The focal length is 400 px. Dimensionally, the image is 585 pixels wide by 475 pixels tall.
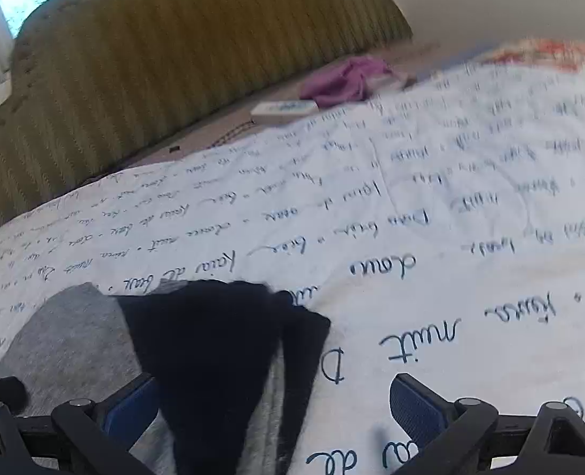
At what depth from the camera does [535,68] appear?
470 mm

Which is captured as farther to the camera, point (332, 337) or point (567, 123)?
point (567, 123)

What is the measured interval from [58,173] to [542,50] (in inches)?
53.83

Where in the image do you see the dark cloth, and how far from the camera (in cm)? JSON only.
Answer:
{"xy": [215, 355], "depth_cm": 19.2}

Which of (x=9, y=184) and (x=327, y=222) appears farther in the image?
(x=9, y=184)

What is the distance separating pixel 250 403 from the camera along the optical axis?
0.548ft

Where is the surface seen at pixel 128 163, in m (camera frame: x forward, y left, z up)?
(1.062, 0.464, 0.221)

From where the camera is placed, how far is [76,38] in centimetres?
88.1

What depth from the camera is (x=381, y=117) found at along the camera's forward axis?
0.55 m

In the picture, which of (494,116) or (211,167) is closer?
(494,116)

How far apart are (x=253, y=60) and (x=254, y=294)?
4.052 ft

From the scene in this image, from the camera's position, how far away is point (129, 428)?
0.10 m

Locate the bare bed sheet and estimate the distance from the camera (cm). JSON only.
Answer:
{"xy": [492, 302], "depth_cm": 21.1}

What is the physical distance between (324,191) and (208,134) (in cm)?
75.1

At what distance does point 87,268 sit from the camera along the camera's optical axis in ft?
1.40

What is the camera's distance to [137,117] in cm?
105.5

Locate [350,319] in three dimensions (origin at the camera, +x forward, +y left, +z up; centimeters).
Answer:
(23.9, -3.6, -5.0)

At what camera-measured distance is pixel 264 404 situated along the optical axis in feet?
0.55

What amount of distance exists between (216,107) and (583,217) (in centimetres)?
115.2
